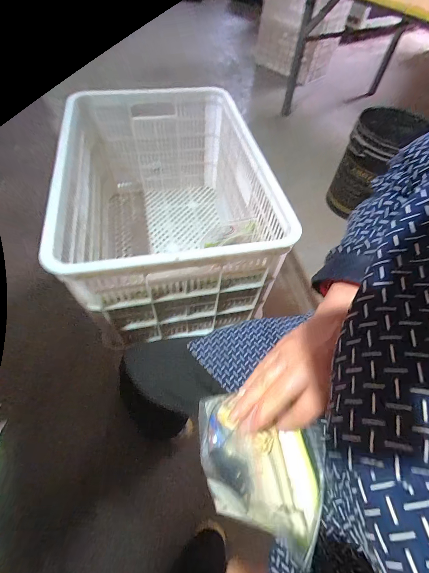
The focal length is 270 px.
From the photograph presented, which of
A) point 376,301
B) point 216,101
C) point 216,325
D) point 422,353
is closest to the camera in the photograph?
point 422,353

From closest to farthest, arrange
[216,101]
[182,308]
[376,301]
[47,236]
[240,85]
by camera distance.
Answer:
[376,301]
[47,236]
[182,308]
[216,101]
[240,85]

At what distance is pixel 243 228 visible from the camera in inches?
24.67

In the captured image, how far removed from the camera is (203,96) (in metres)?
0.754

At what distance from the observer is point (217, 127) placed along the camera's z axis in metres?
0.817

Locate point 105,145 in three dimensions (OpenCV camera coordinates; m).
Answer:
(-0.327, -0.423, 0.811)

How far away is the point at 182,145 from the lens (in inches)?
33.73

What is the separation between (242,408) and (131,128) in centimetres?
83.3

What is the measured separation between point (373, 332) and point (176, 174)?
908mm

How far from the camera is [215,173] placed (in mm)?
947

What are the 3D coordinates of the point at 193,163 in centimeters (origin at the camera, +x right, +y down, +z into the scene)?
(-7.0, -41.5, 90.9)

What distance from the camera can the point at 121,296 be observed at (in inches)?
19.34

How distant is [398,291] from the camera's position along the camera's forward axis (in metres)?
0.157

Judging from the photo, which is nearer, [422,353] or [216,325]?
[422,353]

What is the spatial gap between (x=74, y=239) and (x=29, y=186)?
0.898 ft

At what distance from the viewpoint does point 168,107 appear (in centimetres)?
74.9

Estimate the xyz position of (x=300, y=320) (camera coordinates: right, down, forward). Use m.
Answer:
(0.154, 0.060, 0.481)

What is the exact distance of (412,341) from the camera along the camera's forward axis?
0.139 meters

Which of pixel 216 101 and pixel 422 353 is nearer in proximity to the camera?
pixel 422 353

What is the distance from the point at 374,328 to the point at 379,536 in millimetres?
94

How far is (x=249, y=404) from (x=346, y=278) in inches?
6.42

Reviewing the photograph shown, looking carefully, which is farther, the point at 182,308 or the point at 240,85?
the point at 240,85

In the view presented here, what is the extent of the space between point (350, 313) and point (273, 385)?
0.364 feet
